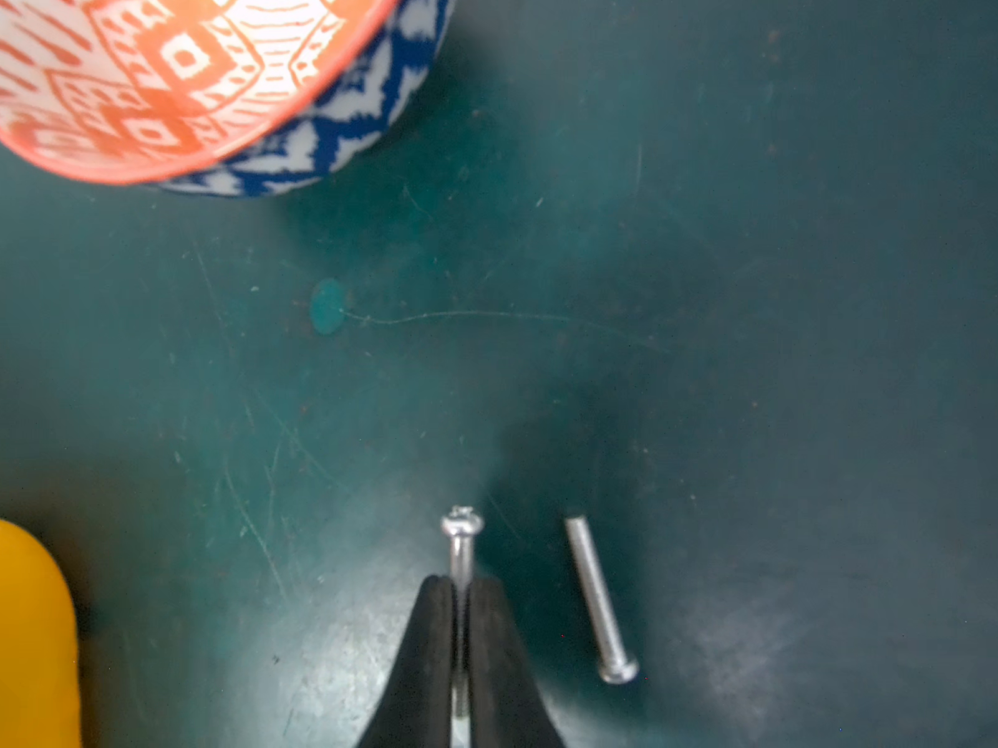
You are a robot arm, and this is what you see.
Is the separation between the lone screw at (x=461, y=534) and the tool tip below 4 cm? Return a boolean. true
